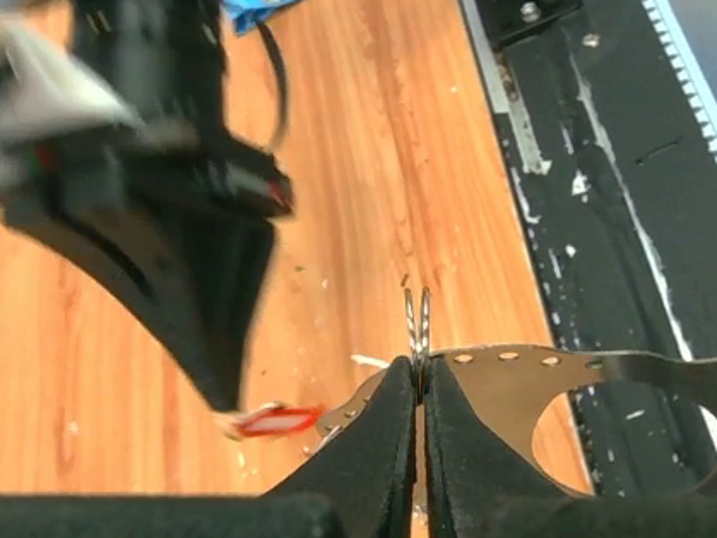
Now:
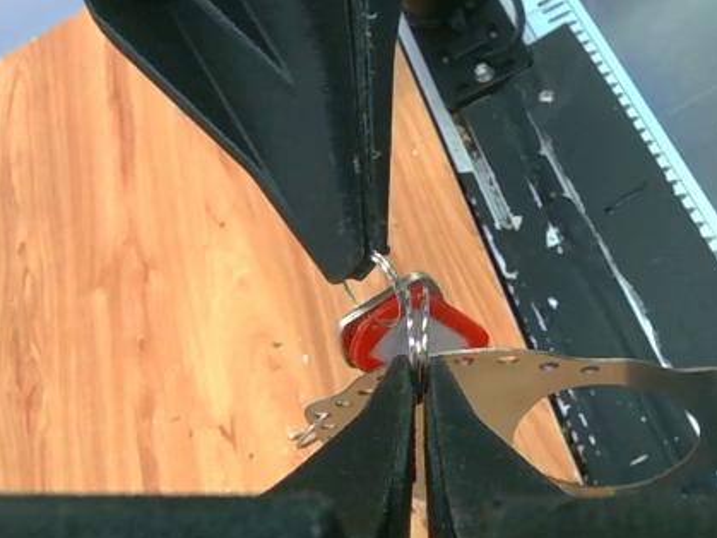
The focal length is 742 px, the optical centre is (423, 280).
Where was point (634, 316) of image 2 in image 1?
[650, 271]
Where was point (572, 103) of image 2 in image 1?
[617, 49]
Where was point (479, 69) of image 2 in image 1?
[526, 8]
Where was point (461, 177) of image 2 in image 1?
[496, 117]
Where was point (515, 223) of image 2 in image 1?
[544, 168]
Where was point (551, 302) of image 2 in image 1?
[569, 250]
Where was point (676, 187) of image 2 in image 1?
[712, 144]
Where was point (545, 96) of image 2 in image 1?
[589, 40]
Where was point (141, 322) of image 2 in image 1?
hidden
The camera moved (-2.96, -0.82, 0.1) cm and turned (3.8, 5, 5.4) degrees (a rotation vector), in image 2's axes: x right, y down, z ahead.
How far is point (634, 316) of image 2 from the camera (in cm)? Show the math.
Match in image 1: (650, 271)
Lens distortion: small
Corrected for the turn = (650, 271) rotated by (-3.8, -5, -5.4) degrees = (582, 302)
Shift in x = 582 − 634 = -52 px
Pixels from centre = 582 − 423 = 159 px
Depth = (focal length × move right − pixels from centre × move ahead) ÷ shift = (742 × (-2.96) − 159 × 0.1) ÷ (-52) = (-2196.32 − 15.9) ÷ (-52) = -2212.22 ÷ (-52) = 42.5 cm
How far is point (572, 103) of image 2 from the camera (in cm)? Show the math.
Match in image 1: (617, 49)
Lens distortion: small
Corrected for the turn = (617, 49) rotated by (-3.8, -5, -5.4) degrees = (527, 92)
Shift in x = 527 − 572 = -45 px
Pixels from centre = 527 − 423 = 104 px
Depth = (focal length × move right − pixels from centre × move ahead) ÷ shift = (742 × (-2.96) − 104 × 0.1) ÷ (-45) = (-2196.32 − 10.4) ÷ (-45) = -2206.72 ÷ (-45) = 49.0 cm
